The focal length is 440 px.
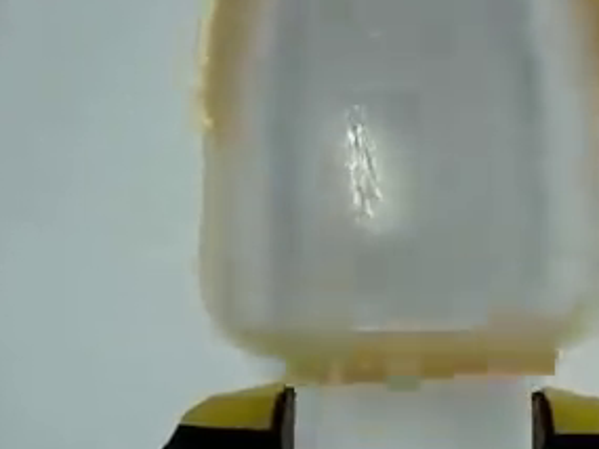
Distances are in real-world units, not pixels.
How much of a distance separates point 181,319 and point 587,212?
176 mm

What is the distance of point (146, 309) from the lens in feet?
0.611

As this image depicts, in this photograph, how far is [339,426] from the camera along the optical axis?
0.167 metres

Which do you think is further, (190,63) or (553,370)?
(190,63)

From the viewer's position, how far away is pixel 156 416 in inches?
7.16

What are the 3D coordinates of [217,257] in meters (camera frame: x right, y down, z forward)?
(-0.034, 0.013, 0.179)

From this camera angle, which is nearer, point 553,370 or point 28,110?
point 553,370

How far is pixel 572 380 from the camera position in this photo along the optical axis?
151 millimetres

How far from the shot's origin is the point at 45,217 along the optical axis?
0.659 ft

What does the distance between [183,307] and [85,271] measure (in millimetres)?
55

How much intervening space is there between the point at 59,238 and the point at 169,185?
0.068 m

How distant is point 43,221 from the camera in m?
0.201

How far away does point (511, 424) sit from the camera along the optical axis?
15.4 centimetres

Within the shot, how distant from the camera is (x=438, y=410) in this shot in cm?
16.1

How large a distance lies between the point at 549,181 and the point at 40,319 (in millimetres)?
242

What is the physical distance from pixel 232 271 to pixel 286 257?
0.081 ft

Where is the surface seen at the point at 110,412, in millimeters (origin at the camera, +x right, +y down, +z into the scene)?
(-95, 88, 186)

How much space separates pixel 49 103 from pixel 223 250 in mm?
132

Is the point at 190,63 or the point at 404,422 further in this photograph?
the point at 190,63

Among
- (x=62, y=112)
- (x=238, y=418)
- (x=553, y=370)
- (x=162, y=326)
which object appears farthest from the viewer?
(x=62, y=112)

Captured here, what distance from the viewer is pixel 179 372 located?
181 mm

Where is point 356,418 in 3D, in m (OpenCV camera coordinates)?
(0.020, 0.078, 0.166)

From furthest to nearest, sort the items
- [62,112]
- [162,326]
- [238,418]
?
[62,112]
[162,326]
[238,418]
